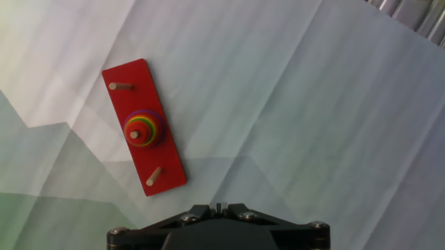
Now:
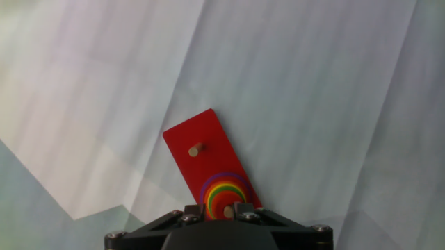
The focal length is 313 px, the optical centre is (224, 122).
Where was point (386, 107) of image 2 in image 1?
[283, 80]
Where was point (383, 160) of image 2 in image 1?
[273, 120]
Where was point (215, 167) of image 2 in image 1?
[140, 104]
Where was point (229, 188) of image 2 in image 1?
[144, 120]
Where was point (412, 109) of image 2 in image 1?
[303, 85]
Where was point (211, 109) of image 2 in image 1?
[143, 59]
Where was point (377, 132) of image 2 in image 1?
[272, 98]
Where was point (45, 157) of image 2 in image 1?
[10, 76]
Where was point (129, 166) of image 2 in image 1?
[74, 93]
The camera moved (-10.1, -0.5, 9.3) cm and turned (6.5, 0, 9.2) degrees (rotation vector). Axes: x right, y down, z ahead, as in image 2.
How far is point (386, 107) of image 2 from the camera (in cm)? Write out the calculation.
Same point in image 1: (283, 80)
Lens distortion: small
Without the rotation = (283, 80) rotated by (-6.5, 0, -9.2) degrees = (278, 107)
Shift in x = 278 - 386 = -108 px
Pixels from centre = 278 - 224 = 54 px
Depth = (focal length * move right - pixels from centre * move ahead) / shift = (313 * (-10.1) - 54 * 9.3) / (-108) = (-3161.3 - 502.2) / (-108) = -3663.5 / (-108) = 33.9 cm
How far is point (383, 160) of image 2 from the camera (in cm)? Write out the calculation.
Same point in image 1: (273, 120)
Lens distortion: small
Without the rotation = (273, 120) rotated by (-6.5, 0, -9.2) degrees = (275, 148)
Shift in x = 275 - 383 = -108 px
Pixels from centre = 275 - 224 = 51 px
Depth = (focal length * move right - pixels from centre * move ahead) / shift = (313 * (-10.1) - 51 * 9.3) / (-108) = (-3161.3 - 474.3) / (-108) = -3635.6 / (-108) = 33.7 cm
